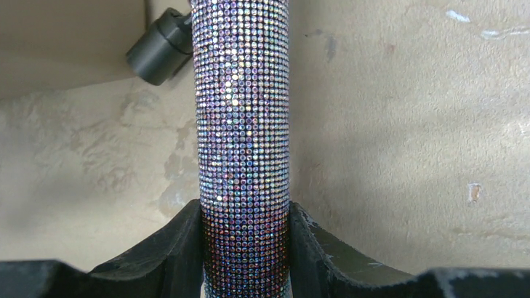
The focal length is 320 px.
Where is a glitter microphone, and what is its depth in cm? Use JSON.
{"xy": [245, 102], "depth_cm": 11.2}
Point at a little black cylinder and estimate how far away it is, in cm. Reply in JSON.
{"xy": [158, 47], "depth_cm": 18.3}
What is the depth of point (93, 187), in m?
0.277
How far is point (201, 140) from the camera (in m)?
0.121
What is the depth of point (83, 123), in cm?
27.9
